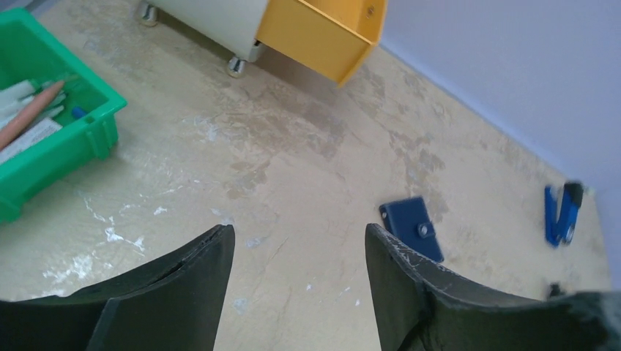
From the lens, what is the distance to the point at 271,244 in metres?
0.379

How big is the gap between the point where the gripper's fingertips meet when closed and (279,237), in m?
0.246

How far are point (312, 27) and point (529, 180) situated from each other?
24.50 inches

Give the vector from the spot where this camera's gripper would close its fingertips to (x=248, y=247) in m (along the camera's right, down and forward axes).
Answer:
(-0.070, 0.055, 0.218)

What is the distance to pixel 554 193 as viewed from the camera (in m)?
0.696

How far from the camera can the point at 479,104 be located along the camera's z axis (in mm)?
689

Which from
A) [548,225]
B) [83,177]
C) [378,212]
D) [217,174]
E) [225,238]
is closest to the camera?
[225,238]

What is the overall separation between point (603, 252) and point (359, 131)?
677mm

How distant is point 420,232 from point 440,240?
0.068 meters

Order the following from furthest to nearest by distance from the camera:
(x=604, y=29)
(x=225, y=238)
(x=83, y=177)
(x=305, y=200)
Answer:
1. (x=604, y=29)
2. (x=305, y=200)
3. (x=83, y=177)
4. (x=225, y=238)

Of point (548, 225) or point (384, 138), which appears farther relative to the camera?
point (548, 225)

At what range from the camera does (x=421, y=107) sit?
0.605 metres

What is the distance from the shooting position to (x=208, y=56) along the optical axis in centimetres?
43.2

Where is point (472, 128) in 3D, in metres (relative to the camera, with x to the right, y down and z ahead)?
(0.332, -0.106, 0.661)

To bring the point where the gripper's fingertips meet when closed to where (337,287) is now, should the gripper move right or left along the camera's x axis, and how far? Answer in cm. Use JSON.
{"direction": "right", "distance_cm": 3.7}

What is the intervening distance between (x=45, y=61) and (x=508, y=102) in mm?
770

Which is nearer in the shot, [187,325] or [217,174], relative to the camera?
[187,325]

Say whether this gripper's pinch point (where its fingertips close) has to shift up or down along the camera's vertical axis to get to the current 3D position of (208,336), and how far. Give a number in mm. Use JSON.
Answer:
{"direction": "down", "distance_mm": 32}

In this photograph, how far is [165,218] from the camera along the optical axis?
0.337m

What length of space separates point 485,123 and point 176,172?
63.9 cm

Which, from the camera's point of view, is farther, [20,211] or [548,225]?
[548,225]

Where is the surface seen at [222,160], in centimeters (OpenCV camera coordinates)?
(-11.4, -2.2, 38.9)

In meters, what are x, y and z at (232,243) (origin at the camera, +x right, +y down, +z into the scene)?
(-0.038, 0.030, 0.144)

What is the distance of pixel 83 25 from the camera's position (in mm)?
371

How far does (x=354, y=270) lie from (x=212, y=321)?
321 millimetres

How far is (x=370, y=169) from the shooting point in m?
0.492

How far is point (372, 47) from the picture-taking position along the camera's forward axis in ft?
1.056
